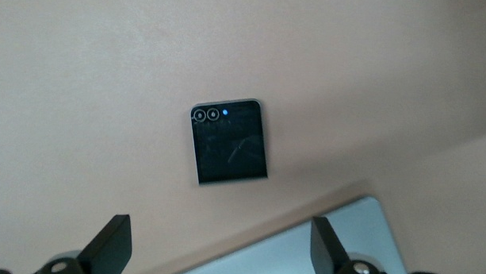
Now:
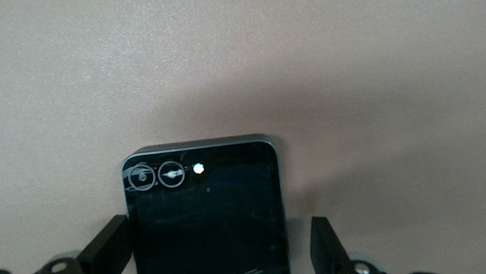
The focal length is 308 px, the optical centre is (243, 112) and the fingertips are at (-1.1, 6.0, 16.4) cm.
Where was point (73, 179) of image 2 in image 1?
[161, 118]
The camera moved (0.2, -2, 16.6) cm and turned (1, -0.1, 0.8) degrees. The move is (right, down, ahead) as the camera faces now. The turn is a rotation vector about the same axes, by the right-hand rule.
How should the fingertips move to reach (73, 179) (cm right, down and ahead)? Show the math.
Match in image 1: (161, 118)
Lens distortion: small
With the camera's turn undone = (161, 118) rotated by (-1, 0.1, -0.8) degrees = (162, 125)
Parallax in x = 162 − 73 = 89 px
Pixels from centre = 162 − 243 = -81 px
Depth = (focal length × move right − pixels from centre × move ahead) / parallax = (308 × 0.2 − (-81) × 16.6) / 89 = (61.6 − (-1344.6)) / 89 = 1406.2 / 89 = 15.8 cm
Right of the camera ≈ -8.9 cm
Down from the camera ≈ 3.5 cm
From the fingertips = (right, down, depth) − fingertips = (-8.9, 3.5, 15.8) − (-1.1, 6.0, 16.4) = (-7.8, -2.5, -0.6) cm
Between the fingers? no
